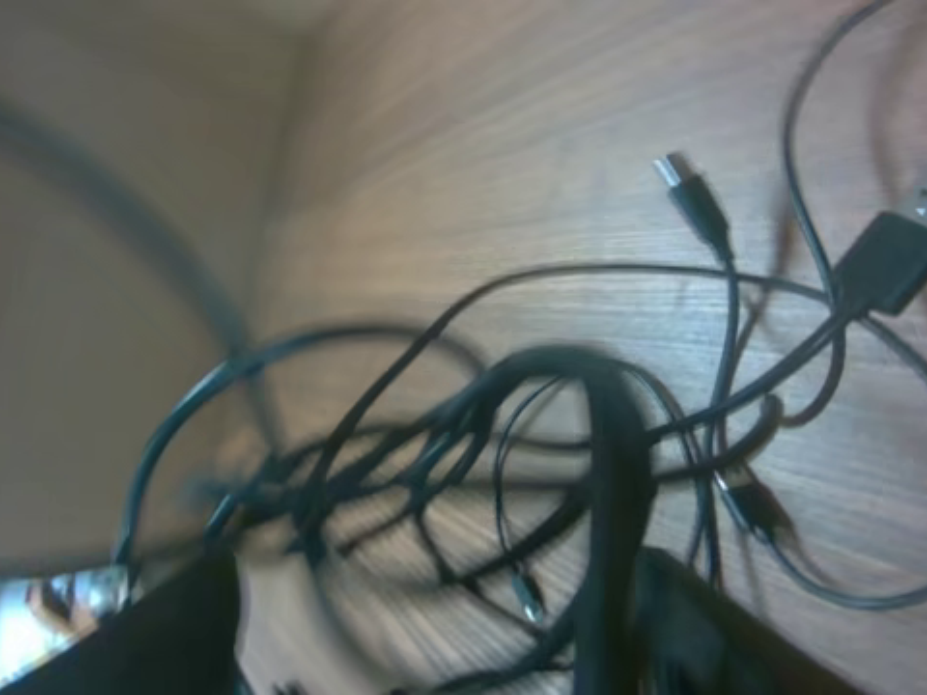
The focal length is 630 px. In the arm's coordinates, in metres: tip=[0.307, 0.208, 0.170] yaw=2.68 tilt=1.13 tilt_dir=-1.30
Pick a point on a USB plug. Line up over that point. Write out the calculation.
USB plug: at (898, 253)
Where the gripper would land: (917, 562)
Error right in the picture: about 0.015 m, after correcting for the viewing angle (in raw pixels, the point is left of the landing spot)
Error up in the picture: about 0.100 m
Picture right, in the arm's axes = (cos(yaw), sin(yaw)) = (cos(2.68), sin(2.68)) = (-0.895, 0.445)
Picture up, in the arm's axes = (-sin(yaw), cos(yaw)) = (-0.445, -0.895)
Move = error right * picture right + error up * picture up = 0.015 * (-0.895, 0.445) + 0.100 * (-0.445, -0.895) = (-0.058, -0.083) m
New position = tip + move = (0.307, 0.208) + (-0.058, -0.083) = (0.249, 0.125) m
Distance to move = sqrt((-0.058)^2 + (-0.083)^2) = 0.101 m
Lined up before the move (within 0.02 m)? 0.101 >= 0.02, so no
